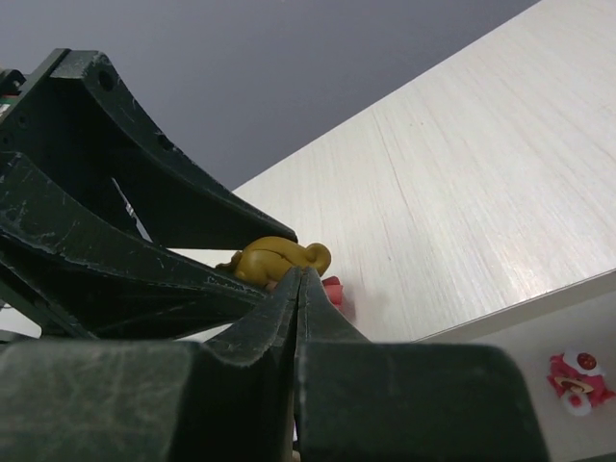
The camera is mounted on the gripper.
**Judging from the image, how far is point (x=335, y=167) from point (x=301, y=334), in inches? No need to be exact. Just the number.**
8

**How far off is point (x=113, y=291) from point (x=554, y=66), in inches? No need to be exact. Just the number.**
10

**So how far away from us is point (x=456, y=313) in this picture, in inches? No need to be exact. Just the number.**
6

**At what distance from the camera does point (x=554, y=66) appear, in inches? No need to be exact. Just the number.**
8

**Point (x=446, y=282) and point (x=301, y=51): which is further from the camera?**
point (x=301, y=51)

